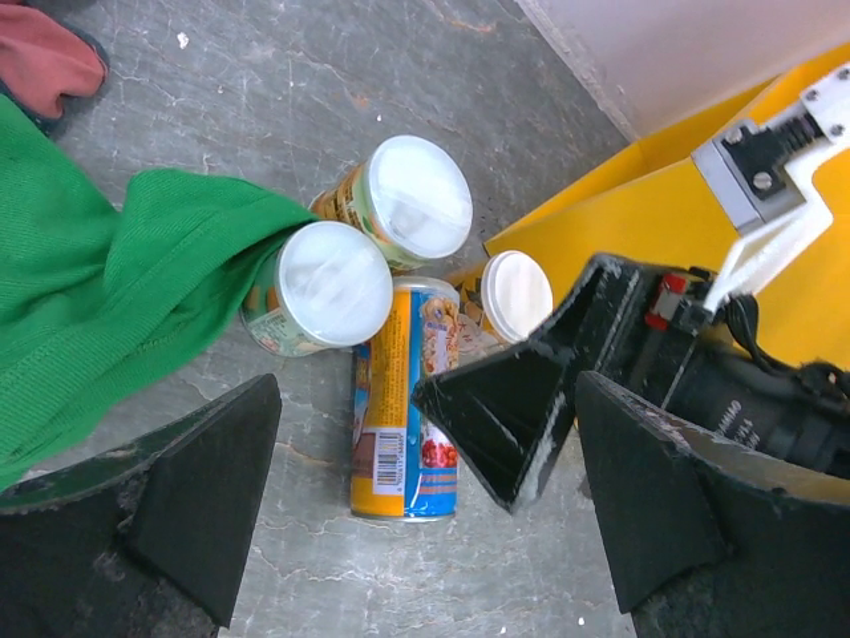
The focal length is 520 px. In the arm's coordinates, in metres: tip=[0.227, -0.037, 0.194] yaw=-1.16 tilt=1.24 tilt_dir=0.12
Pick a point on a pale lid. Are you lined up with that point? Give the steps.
Pale lid: at (335, 279)
Going straight down, the gripper lands at: (216, 419)
Error right in the image ≈ 0.033 m
Error up in the image ≈ 0.070 m
Image right, in the arm's axes = (cos(yaw), sin(yaw)) = (cos(-1.16), sin(-1.16)) = (0.399, -0.917)
Image up, in the arm's axes = (-sin(yaw), cos(yaw)) = (0.917, 0.399)
Move = error right × image right + error up × image up = 0.033 × (0.399, -0.917) + 0.070 × (0.917, 0.399) = (0.077, -0.002) m
New position = tip + move = (0.227, -0.037) + (0.077, -0.002) = (0.304, -0.039) m
Distance to move = √(0.077² + (-0.002)²) = 0.077 m
Lined up (within 0.02 m)? 0.077 ≥ 0.02, so no
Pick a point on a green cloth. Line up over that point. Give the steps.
Green cloth: at (113, 295)
Going straight down, the gripper lands at: (216, 419)
Error right in the image ≈ -0.062 m
Error up in the image ≈ 0.052 m
Image right, in the arm's axes = (cos(yaw), sin(yaw)) = (cos(-1.16), sin(-1.16)) = (0.399, -0.917)
Image up, in the arm's axes = (-sin(yaw), cos(yaw)) = (0.917, 0.399)
Move = error right × image right + error up × image up = -0.062 × (0.399, -0.917) + 0.052 × (0.917, 0.399) = (0.023, 0.078) m
New position = tip + move = (0.227, -0.037) + (0.023, 0.078) = (0.250, 0.041) m
Distance to move = √(0.023² + 0.078²) = 0.081 m
Lined up before the move (within 0.02 m)? 0.081 ≥ 0.02, so no
